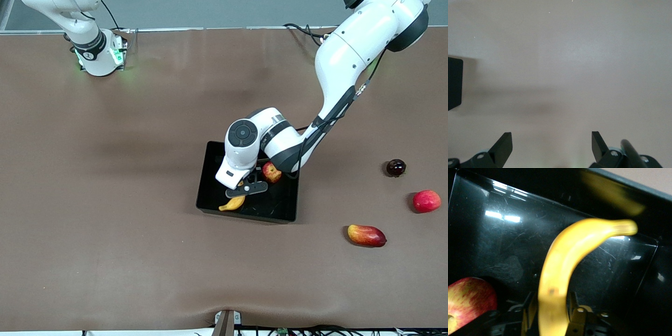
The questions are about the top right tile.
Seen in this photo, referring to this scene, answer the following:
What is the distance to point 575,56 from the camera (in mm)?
629

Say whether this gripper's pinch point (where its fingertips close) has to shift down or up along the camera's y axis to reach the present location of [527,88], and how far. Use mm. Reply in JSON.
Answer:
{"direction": "up", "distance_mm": 40}

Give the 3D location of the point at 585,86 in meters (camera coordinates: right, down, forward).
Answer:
(0.120, 0.008, 0.647)

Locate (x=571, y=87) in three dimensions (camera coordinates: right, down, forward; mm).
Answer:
(50, 17, 649)

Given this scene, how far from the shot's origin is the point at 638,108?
2.159 feet

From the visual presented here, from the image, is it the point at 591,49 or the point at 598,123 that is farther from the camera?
the point at 598,123

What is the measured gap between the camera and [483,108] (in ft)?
2.191

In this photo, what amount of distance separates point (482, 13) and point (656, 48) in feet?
2.671

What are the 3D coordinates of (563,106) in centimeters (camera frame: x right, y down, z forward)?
(1.2, 10.7, 66.2)

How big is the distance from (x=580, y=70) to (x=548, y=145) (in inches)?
16.22

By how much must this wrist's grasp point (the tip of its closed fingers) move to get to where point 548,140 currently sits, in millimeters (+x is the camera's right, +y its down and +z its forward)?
(-55, 223, 522)

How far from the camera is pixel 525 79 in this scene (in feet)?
2.119

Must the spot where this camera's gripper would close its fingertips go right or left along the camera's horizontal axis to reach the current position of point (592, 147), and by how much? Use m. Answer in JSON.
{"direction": "right", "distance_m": 0.051}

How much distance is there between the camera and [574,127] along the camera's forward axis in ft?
2.215

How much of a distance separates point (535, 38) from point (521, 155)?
0.594m

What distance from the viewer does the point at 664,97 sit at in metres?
0.650

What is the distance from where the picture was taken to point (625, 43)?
24.33 inches

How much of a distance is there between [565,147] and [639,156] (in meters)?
0.647

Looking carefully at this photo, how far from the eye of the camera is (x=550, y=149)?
0.693 metres

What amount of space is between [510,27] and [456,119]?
0.533 metres

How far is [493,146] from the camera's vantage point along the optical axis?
0.121 metres

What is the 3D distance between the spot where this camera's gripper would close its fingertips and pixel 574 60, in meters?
0.504

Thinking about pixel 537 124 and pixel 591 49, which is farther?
pixel 537 124

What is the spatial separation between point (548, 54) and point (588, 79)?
0.218 metres

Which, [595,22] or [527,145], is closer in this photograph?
[595,22]
